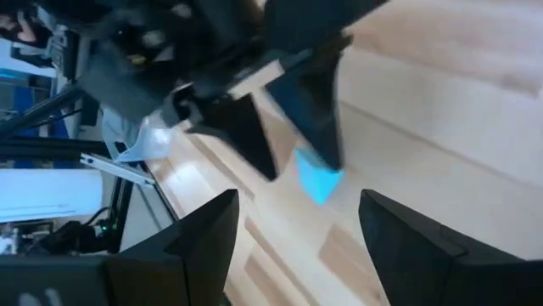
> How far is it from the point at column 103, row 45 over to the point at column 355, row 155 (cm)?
18.4 centimeters
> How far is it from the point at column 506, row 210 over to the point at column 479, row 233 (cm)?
2.0 centimeters
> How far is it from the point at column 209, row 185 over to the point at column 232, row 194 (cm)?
30.2 centimeters
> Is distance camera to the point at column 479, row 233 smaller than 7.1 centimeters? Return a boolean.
False
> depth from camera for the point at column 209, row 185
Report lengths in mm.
391 millimeters
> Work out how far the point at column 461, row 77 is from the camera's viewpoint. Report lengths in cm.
17.4 centimeters
